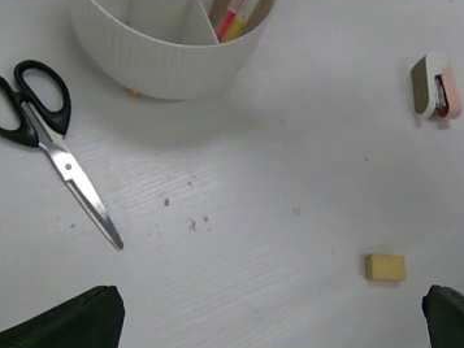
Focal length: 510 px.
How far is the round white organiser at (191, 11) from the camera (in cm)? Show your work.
Real size: about 13.8 cm
Opposite edges: (69, 11), (270, 11)
Apparent size = 270 - 69 = 201 px
Depth = focal length * real size / apparent size = 510 * 13.8 / 201 = 35.0 cm
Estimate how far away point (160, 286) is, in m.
0.379
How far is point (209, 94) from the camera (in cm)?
43.2
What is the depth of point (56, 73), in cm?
38.4
